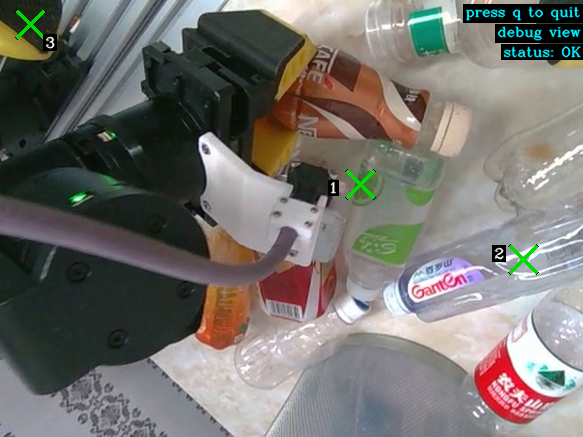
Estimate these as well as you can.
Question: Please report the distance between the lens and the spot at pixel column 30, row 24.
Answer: About 0.09 m.

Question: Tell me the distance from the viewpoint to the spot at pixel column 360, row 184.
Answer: About 0.34 m.

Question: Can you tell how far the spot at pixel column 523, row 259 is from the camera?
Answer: About 0.33 m.

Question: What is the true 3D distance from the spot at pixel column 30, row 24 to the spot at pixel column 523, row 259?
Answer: About 0.33 m.

